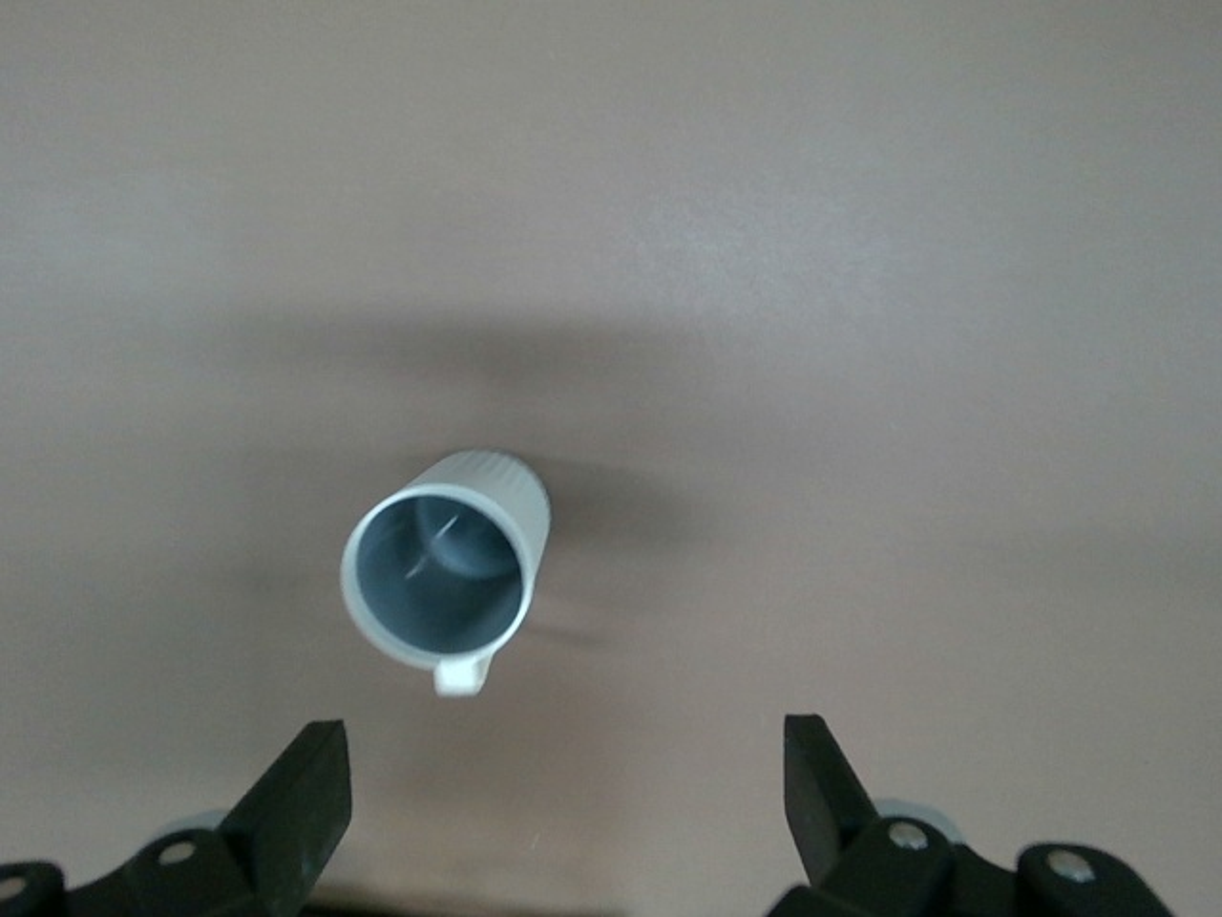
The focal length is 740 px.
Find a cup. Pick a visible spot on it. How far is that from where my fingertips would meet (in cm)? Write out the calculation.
Where the fingertips would meet: at (567, 730), depth ≈ 16.4 cm
Cup: at (440, 568), depth ≈ 40.9 cm
Forward = object depth − fingertip depth = 40.9 − 16.4 = 24.5 cm
Right of the fingertips ≈ -8.6 cm
Down from the fingertips ≈ -0.1 cm
Distance = √(forward² + right² + down²) = √(24.5² + (-8.6)² + (-0.1)²) = 26.0 cm
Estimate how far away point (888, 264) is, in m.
0.38
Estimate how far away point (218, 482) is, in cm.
41.5
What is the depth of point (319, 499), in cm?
41.5
